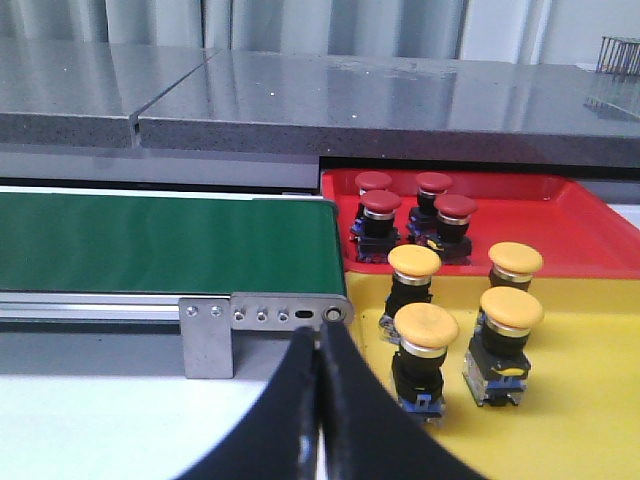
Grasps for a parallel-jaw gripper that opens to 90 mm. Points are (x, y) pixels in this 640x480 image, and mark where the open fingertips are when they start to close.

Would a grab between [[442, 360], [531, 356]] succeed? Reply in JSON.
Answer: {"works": false, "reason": "finger_hits_object"}

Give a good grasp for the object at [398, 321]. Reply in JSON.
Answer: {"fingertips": [[372, 348], [469, 370]]}

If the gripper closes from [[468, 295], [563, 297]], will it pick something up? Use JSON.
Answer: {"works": false, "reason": "misses"}

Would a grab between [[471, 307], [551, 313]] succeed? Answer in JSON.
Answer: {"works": false, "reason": "slips"}

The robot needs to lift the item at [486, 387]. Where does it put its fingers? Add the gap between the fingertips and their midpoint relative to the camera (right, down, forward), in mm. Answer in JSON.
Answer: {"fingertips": [[457, 326], [552, 356]], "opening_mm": 60, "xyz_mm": [123, 74, 327]}

